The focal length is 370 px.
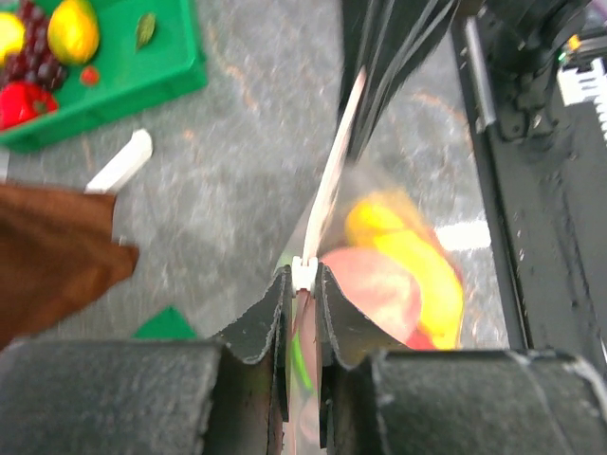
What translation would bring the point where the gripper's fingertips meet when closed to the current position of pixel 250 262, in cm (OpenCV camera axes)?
(-7.1, 2.3, 31.6)

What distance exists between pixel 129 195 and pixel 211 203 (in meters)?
0.133

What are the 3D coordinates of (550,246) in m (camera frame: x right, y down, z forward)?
(0.253, 0.019, 0.386)

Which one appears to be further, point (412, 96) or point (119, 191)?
point (119, 191)

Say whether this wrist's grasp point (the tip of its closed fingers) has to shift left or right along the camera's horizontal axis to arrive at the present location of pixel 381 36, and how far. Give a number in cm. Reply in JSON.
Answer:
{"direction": "right", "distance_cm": 2.8}

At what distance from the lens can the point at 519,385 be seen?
0.032 metres

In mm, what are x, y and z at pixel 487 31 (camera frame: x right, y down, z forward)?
(216, -240, 446)

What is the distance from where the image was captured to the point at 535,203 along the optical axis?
399 mm

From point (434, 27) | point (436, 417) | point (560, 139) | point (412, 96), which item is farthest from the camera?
point (412, 96)

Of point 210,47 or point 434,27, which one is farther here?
point 210,47

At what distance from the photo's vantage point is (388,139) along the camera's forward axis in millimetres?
456

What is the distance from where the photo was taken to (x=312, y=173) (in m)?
0.470

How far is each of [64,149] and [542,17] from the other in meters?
0.648

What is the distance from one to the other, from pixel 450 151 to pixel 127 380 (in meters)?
0.454

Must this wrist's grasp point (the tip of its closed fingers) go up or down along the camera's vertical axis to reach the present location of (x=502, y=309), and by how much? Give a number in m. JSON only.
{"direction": "down", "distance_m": 0.065}

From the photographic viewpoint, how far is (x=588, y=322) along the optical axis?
1.191 feet

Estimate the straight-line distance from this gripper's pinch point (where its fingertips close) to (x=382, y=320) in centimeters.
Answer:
8.3

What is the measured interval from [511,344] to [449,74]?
0.321m

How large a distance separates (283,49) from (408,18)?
441 mm

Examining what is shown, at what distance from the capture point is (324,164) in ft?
1.537

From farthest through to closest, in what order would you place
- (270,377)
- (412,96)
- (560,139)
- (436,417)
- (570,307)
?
(412,96), (560,139), (570,307), (270,377), (436,417)

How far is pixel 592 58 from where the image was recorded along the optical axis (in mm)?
418

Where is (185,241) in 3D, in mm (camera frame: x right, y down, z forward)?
(-164, 16, 494)

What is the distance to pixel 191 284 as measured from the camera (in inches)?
18.83

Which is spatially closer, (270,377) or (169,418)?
(169,418)

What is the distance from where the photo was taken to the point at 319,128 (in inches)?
18.97

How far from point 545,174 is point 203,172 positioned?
1.371 feet
